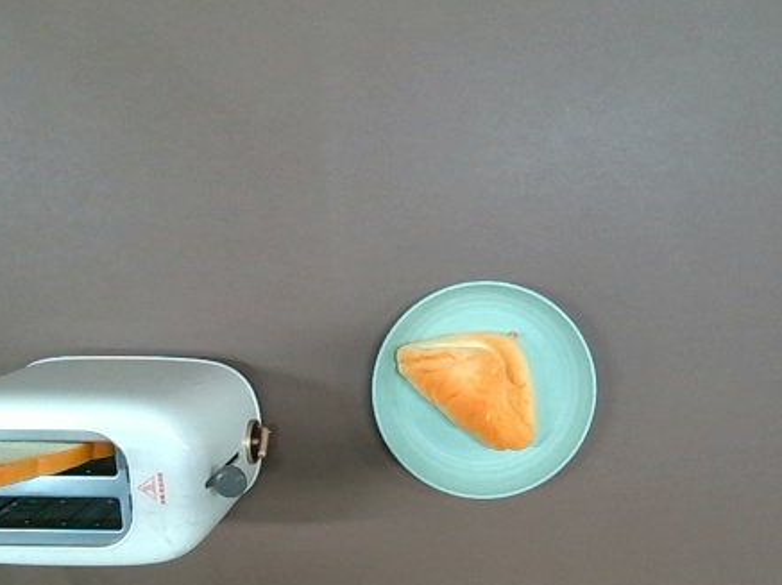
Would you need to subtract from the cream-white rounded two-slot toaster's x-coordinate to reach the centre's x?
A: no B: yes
A
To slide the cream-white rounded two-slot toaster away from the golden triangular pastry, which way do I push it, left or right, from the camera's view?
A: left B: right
A
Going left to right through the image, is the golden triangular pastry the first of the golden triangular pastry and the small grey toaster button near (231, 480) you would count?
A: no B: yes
A
